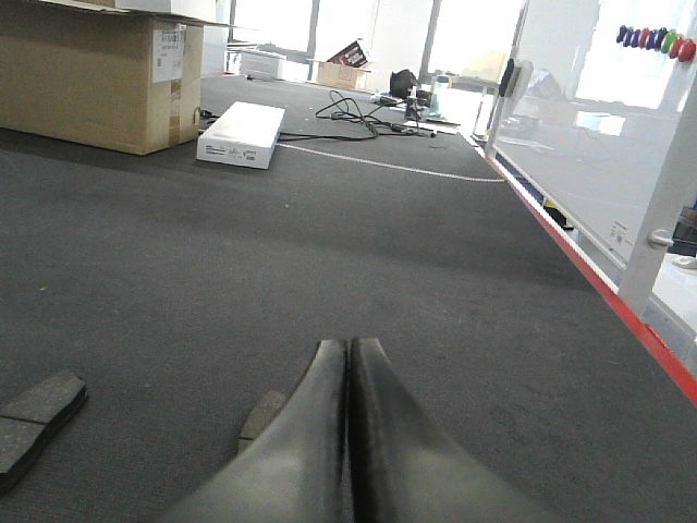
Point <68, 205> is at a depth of 72 centimeters.
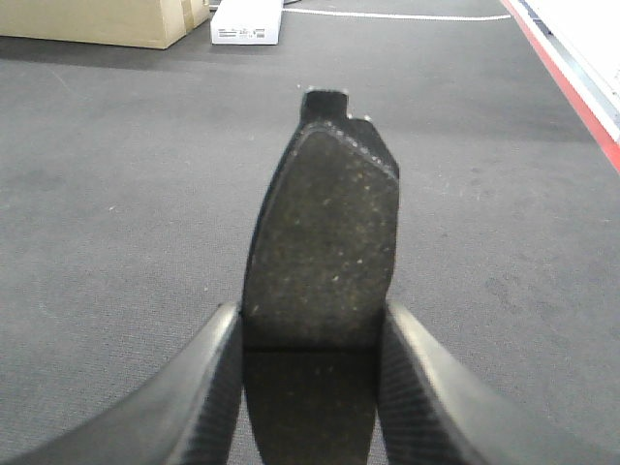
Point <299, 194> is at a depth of 11 centimeters.
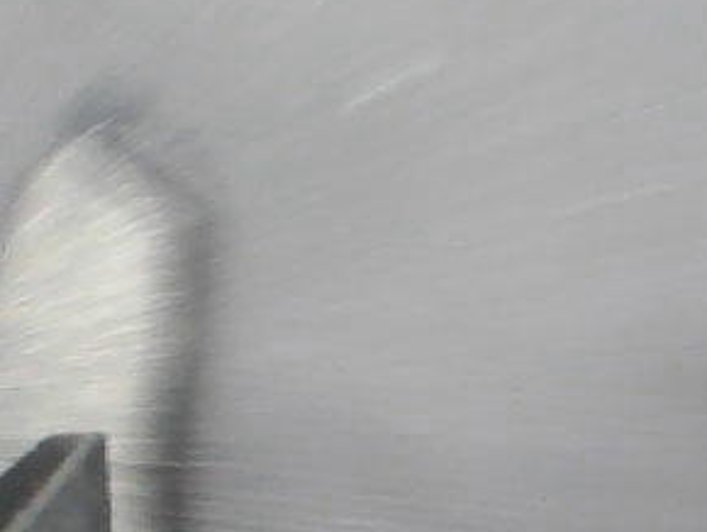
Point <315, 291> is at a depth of 23 centimeters.
